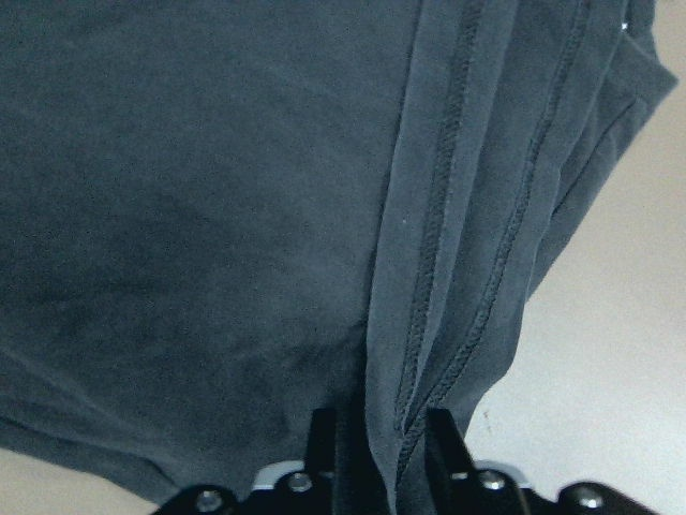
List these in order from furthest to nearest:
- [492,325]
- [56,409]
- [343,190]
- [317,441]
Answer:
[492,325] → [343,190] → [56,409] → [317,441]

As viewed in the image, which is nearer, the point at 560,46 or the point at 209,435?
the point at 209,435

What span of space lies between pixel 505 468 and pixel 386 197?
10.2 centimetres

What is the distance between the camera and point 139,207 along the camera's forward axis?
0.147 meters

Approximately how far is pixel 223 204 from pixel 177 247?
2.0cm

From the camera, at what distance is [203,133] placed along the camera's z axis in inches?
6.04

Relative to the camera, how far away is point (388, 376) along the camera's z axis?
0.587 ft

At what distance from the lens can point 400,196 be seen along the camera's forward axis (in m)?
0.185

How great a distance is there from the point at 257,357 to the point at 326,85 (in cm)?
9.7

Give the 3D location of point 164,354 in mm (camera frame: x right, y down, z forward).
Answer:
(-56, 31, 154)

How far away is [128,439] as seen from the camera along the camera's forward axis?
0.508ft

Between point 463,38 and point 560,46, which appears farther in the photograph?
point 560,46

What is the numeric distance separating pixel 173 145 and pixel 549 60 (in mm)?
162

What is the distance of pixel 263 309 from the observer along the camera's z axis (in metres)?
0.166

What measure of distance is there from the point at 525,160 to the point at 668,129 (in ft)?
0.357

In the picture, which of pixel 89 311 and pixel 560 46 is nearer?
pixel 89 311

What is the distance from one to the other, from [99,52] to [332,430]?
0.404 feet

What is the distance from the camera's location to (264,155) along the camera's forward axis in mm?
163

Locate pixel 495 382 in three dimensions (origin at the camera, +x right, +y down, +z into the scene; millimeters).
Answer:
(62, 52, 202)

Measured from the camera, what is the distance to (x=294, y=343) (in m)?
0.171

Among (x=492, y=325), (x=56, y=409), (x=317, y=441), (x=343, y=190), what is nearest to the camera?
(x=317, y=441)

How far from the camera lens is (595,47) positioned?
21.9cm

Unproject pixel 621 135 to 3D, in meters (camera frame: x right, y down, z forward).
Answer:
(0.131, -0.057, 0.234)
